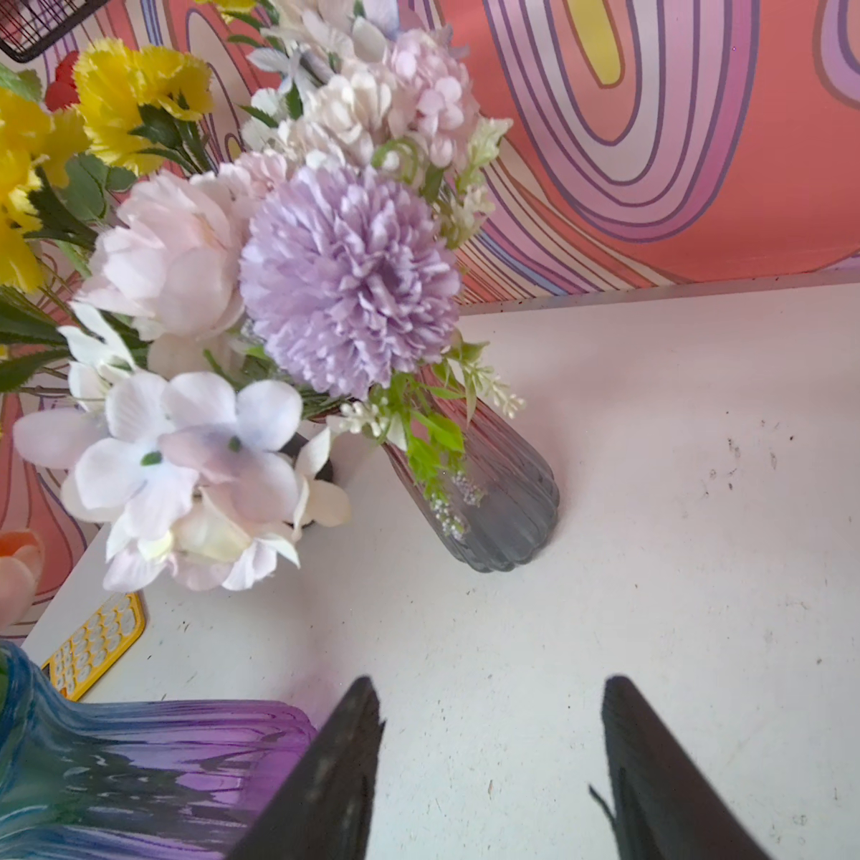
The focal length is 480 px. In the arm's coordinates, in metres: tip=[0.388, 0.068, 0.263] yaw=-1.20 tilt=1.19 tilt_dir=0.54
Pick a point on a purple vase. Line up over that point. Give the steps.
Purple vase: pixel (145, 777)
Spot straight below the gripper: (654, 806)
Error right in the picture ≈ -0.264 m
Error up in the picture ≈ 0.008 m
Picture right, in the arm's axes = (cos(yaw), sin(yaw)) = (cos(-1.20), sin(-1.20)) = (0.362, -0.932)
Picture up, in the arm's axes = (-sin(yaw), cos(yaw)) = (0.932, 0.362)
Move = error right · picture right + error up · picture up = -0.264 · (0.362, -0.932) + 0.008 · (0.932, 0.362) = (-0.088, 0.249) m
Target = tip + move = (0.388, 0.068) + (-0.088, 0.249) = (0.300, 0.317) m
Length of the move = √((-0.088)² + 0.249²) = 0.264 m
Lined up before the move (within 0.02 m)? 0.264 ≥ 0.02, so no
